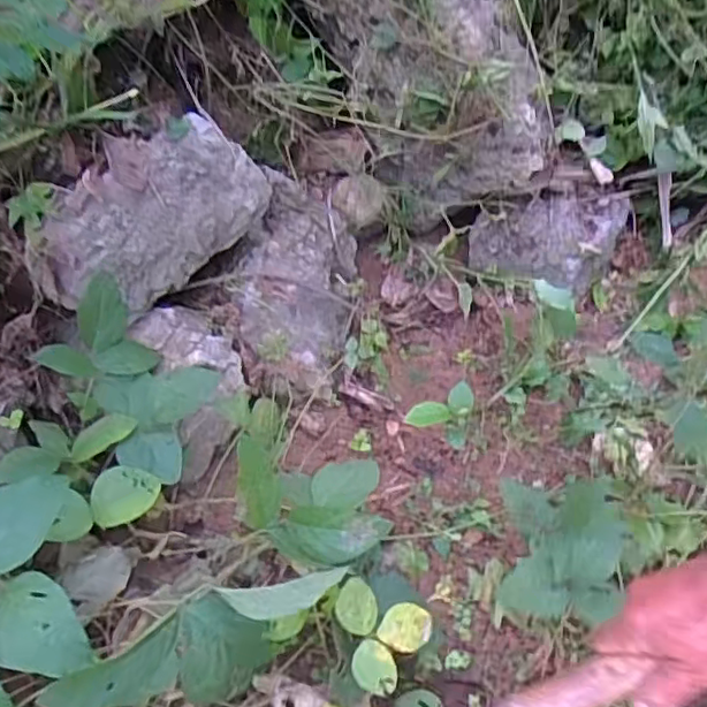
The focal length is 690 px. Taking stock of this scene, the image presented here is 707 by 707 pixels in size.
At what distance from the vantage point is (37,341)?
0.929 meters

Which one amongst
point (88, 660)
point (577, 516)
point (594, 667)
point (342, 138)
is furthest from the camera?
point (342, 138)

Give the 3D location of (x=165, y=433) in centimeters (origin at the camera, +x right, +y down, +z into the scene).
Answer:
(-22.3, 9.5, 81.6)

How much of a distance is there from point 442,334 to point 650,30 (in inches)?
20.85

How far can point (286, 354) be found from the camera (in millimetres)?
958

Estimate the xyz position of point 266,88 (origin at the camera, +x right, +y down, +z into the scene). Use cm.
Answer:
(-11.7, -35.7, 92.8)

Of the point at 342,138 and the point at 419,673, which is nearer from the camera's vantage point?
the point at 419,673

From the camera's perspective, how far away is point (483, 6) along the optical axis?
99.7 cm

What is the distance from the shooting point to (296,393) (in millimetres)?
964

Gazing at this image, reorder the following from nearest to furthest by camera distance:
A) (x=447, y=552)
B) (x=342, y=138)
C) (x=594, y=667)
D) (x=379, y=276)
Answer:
(x=594, y=667) < (x=447, y=552) < (x=342, y=138) < (x=379, y=276)

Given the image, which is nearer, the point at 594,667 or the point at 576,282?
the point at 594,667

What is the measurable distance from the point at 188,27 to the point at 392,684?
87.9 centimetres

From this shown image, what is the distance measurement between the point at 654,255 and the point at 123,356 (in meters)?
0.844

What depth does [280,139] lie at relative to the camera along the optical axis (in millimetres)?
1010

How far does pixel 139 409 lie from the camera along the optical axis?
2.668 ft

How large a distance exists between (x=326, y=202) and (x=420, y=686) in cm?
69.4

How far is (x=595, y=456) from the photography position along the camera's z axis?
913 mm

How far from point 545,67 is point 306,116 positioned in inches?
15.52

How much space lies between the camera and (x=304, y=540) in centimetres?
67.7

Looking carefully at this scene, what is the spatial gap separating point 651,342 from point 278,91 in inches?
25.54

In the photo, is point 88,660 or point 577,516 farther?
point 577,516

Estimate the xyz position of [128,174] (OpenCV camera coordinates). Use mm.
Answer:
(-277, -220, 849)

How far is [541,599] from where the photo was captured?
704 millimetres
